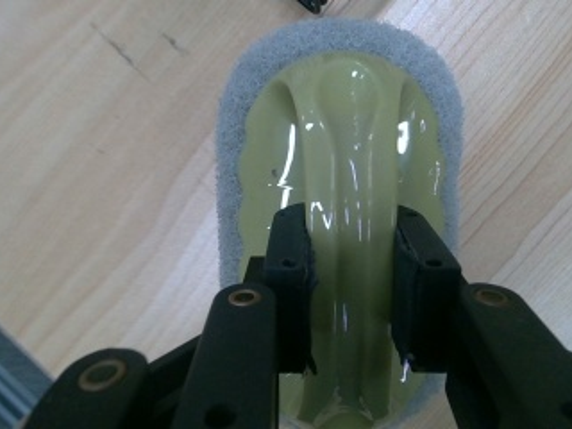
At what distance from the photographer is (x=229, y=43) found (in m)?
0.18

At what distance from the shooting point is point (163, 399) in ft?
0.21

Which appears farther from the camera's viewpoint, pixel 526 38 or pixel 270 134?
pixel 526 38

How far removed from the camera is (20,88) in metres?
0.20

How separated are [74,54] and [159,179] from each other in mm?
77

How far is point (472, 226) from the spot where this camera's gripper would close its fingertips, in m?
0.09

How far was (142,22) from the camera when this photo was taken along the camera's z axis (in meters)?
0.19

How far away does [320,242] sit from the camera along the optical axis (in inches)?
3.43

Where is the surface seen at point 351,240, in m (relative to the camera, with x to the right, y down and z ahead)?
(0.015, 0.006, 0.086)

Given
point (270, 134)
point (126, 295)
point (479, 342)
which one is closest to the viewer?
point (479, 342)

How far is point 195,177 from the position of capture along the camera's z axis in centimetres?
18.7

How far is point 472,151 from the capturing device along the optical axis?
16.6 centimetres

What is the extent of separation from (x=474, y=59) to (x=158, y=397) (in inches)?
6.87

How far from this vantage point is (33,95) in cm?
19.9

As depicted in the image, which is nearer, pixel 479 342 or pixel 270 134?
pixel 479 342

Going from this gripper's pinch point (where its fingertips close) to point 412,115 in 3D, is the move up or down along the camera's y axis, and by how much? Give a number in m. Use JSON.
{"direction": "up", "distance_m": 0.032}

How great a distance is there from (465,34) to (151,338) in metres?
0.20

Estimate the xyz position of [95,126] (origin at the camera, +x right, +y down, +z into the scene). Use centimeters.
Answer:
(-9.4, -4.4, 19.4)

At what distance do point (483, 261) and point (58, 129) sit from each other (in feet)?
0.70

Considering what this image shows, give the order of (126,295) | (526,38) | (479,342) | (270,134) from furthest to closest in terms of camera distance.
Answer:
(126,295), (526,38), (270,134), (479,342)

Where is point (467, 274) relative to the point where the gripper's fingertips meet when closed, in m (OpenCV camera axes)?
(0.065, 0.020, 0.056)

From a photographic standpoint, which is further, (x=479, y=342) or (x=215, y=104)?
(x=215, y=104)

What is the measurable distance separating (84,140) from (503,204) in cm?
20.0

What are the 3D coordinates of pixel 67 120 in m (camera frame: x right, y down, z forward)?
(-0.109, -0.047, 0.197)

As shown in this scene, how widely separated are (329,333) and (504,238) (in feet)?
0.38

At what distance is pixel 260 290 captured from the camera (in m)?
0.07

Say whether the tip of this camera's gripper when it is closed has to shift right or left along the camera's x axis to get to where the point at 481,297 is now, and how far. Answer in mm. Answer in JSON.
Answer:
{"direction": "right", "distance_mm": 21}
